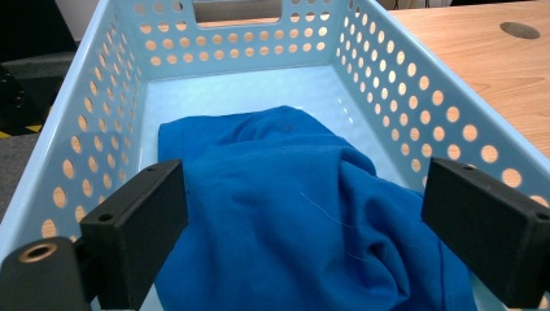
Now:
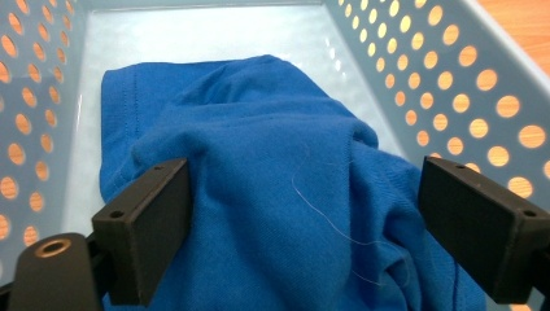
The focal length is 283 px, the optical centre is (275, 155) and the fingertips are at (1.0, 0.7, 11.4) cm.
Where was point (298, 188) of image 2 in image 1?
[303, 191]
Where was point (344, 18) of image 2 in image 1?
[347, 75]
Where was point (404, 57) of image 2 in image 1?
[394, 102]
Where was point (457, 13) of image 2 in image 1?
[425, 67]
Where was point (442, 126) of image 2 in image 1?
[428, 153]
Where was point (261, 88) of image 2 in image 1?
[280, 130]
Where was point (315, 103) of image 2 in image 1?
[321, 137]
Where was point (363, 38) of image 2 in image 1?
[363, 89]
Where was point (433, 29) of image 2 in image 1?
[412, 79]
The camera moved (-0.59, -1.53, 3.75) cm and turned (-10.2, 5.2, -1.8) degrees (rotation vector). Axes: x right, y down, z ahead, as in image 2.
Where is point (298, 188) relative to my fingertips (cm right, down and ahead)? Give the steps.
In image 1: (303, 191)
Lens distortion: small
With the camera's turn undone = (303, 191) rotated by (10.2, -5.2, 1.8) degrees = (277, 141)
Shift in y = 141 - 188 = -47 px
Pixels from centre = 141 - 155 = -14 px
Depth = (focal length * move down - pixels from centre * move ahead) / shift = (283 * (-1.53) - (-14) * 3.75) / (-47) = (-432.99 - (-52.5)) / (-47) = -380.49 / (-47) = 8.1 cm
Right of the camera = (x - centre x) * depth / focal length = (298 - 275) * 8.1 / 283 = 0.7 cm
Down from the camera = (y - centre y) * depth / focal length = (188 - 155) * 8.1 / 283 = 0.9 cm
Offset = (right, down, depth) - fingertips = (0.7, 0.9, 8.1) - (1.0, 0.7, 11.4) = (-0.3, 0.2, -3.3) cm
Between the fingers? maybe
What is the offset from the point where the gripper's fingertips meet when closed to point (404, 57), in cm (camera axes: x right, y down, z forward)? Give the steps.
In image 1: (394, 102)
Lens distortion: small
With the camera's turn undone = (394, 102) rotated by (10.2, -5.2, 1.8) degrees = (372, 54)
Shift in x = 372 - 404 = -32 px
Pixels from centre = 372 - 275 = 97 px
Depth = (focal length * move right - pixels from centre * move ahead) / shift = (283 * (-0.59) - 97 * 3.75) / (-32) = (-166.97 - 363.75) / (-32) = -530.72 / (-32) = 16.6 cm
Right of the camera = (x - centre x) * depth / focal length = (404 - 275) * 16.6 / 283 = 7.6 cm
Down from the camera = (y - centre y) * depth / focal length = (57 - 155) * 16.6 / 283 = -5.7 cm
Offset = (right, down, depth) - fingertips = (7.6, -5.7, 16.6) - (1.0, 0.7, 11.4) = (6.6, -6.4, 5.2) cm
Between the fingers? no
